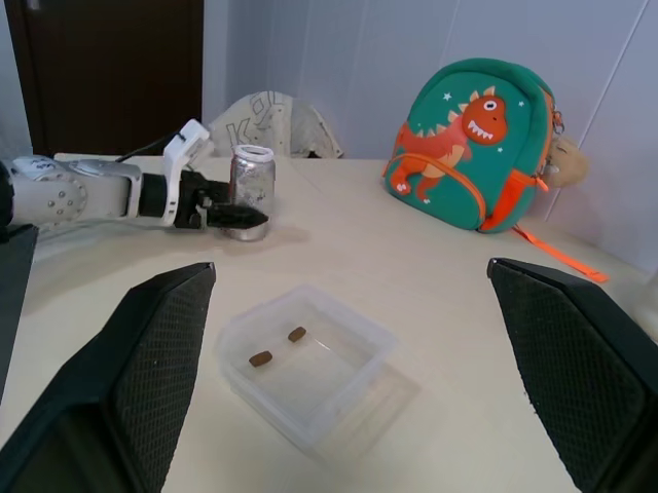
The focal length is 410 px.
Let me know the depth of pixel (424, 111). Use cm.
I'd say 69.5 cm.

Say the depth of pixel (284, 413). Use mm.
Roughly 288 mm.

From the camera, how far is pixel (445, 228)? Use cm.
That's 64.1 cm.

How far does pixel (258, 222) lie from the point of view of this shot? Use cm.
48.3 cm, roughly.

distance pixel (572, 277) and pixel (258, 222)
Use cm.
I'd say 42.4 cm.

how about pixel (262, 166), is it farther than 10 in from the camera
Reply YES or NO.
YES.

